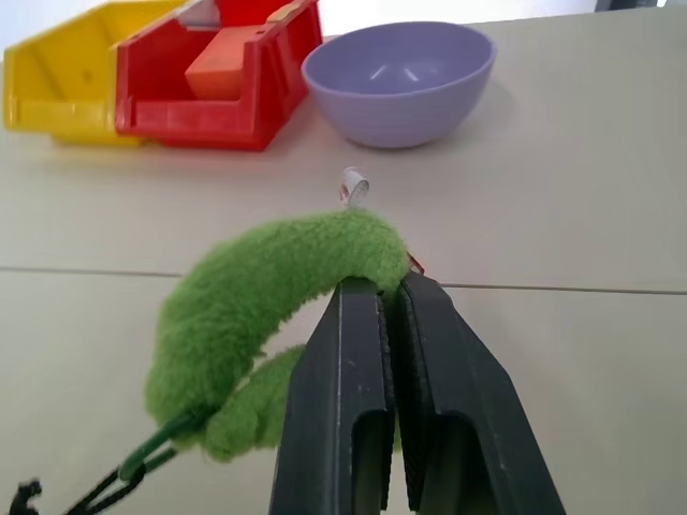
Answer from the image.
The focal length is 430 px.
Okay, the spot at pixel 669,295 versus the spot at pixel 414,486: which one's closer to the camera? the spot at pixel 414,486
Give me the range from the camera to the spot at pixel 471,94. 11.3 inches
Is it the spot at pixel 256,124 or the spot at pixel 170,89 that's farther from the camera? the spot at pixel 170,89
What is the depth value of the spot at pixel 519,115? 12.8 inches
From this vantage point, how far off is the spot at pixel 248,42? 12.3 inches
